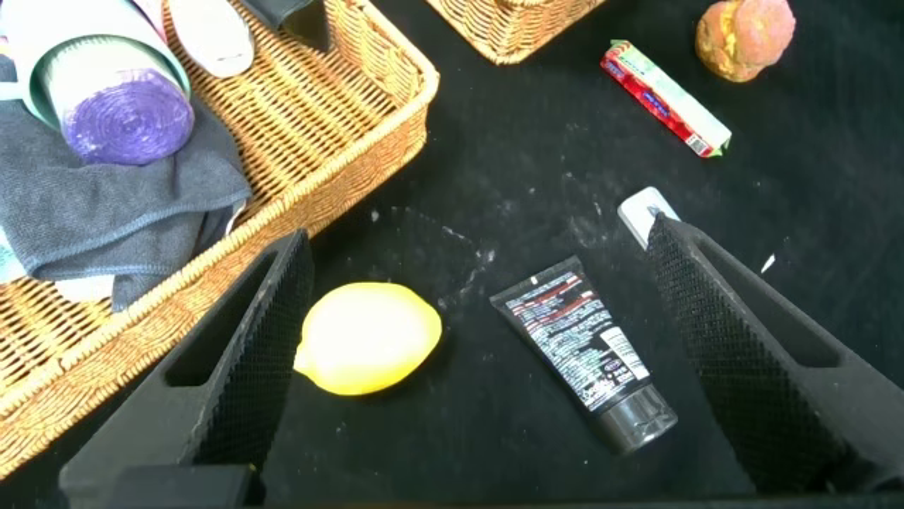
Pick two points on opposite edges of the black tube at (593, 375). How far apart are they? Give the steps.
Physical size ≈ 12.8 cm
Endpoints: (533, 278), (639, 448)
Size in the image = √((639 − 533)² + (448 − 278)²) = 200 px
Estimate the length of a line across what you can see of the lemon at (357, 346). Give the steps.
Physical size ≈ 7.3 cm
Endpoints: (324, 389), (405, 287)
Size in the image = √((405 − 324)² + (389 − 287)²) = 130 px
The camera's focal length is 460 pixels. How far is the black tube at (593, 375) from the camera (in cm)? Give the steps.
Depth = focal length × physical size / size in the image = 460 × 12.8 / 200 = 29.4 cm
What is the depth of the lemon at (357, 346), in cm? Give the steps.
Depth = focal length × physical size / size in the image = 460 × 7.3 / 130 = 25.8 cm
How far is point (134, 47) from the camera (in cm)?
24.8
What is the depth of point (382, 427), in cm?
29.0
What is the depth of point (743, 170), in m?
0.403
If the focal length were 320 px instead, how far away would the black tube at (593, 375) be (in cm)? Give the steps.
Depth = focal length × physical size / size in the image = 320 × 12.8 / 200 = 20.5 cm
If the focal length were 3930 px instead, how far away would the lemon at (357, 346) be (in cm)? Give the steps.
Depth = focal length × physical size / size in the image = 3930 × 7.3 / 130 = 220.7 cm
